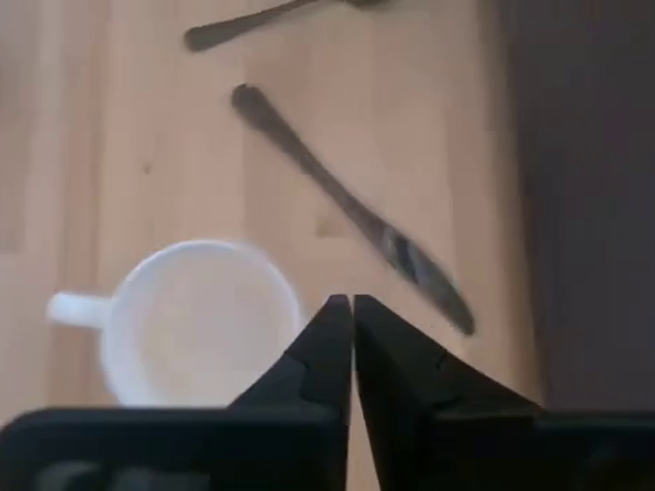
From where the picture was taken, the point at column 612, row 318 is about 12 inches away.
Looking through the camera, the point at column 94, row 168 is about 11 inches away.
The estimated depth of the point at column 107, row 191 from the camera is 11 inches.
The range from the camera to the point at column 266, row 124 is 12 inches.
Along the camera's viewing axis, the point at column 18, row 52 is 11 inches out.
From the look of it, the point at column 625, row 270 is 12 inches from the camera.
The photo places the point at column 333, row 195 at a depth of 12 inches.
